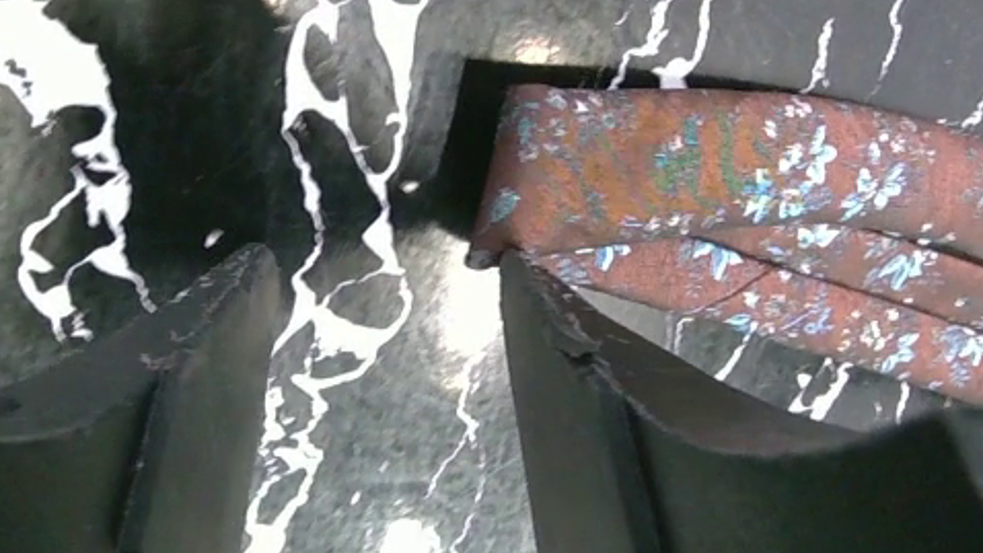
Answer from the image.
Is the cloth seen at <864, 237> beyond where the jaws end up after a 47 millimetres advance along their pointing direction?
no
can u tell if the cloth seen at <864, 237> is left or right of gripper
right
